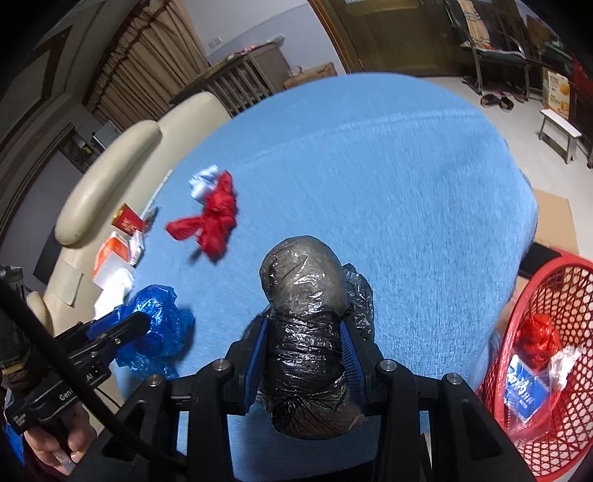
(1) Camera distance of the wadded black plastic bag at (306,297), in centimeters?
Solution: About 10.7 centimeters from the camera.
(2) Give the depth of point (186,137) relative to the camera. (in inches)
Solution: About 27.5 inches.
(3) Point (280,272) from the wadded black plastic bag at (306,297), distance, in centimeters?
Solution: Estimated: 1.9 centimeters.
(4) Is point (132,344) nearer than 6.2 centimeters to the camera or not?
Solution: No
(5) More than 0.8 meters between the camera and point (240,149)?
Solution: No
